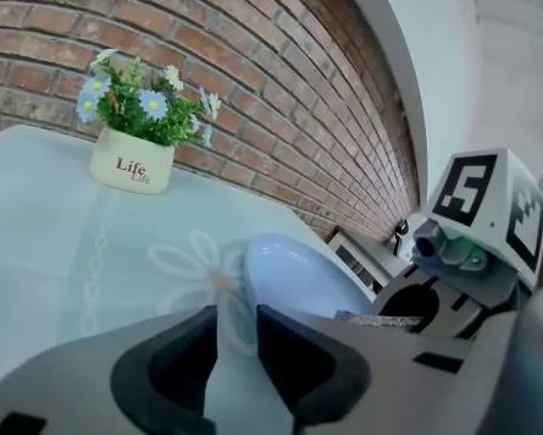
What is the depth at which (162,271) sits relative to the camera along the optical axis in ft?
0.481

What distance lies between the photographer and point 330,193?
0.833 m

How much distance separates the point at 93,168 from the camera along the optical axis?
0.554 feet

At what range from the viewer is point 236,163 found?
19.21 inches

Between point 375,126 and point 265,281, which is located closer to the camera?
point 265,281

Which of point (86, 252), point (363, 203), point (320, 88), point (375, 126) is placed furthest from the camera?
point (363, 203)

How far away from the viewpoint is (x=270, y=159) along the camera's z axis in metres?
0.545

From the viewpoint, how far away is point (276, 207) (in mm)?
590

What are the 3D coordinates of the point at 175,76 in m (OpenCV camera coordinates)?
(-0.117, -0.187, 0.183)

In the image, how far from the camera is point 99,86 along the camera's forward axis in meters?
0.122

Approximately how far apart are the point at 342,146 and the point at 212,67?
546mm

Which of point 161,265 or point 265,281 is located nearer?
point 161,265

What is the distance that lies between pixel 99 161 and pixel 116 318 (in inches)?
7.95

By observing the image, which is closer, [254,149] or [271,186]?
[254,149]

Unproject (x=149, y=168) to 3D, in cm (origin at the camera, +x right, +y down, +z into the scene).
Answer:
(-16.2, -6.9, 20.8)

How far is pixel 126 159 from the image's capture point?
182mm

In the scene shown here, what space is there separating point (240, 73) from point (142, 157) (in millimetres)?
316

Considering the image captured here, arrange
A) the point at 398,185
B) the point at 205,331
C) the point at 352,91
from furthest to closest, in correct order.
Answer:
1. the point at 398,185
2. the point at 352,91
3. the point at 205,331

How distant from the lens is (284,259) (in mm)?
293

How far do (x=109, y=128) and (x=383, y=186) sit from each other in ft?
4.469

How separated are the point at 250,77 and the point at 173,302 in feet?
1.545

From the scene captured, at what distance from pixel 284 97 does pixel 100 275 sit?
0.536m

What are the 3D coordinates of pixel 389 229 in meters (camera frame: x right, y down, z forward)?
(1.306, 0.123, 1.927)
